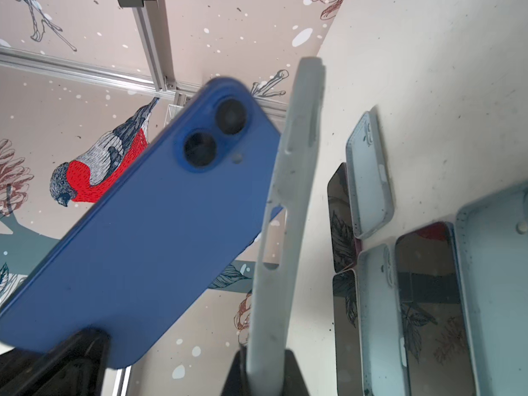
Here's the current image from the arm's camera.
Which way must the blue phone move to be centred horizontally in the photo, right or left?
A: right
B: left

A

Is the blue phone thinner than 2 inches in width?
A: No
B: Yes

A

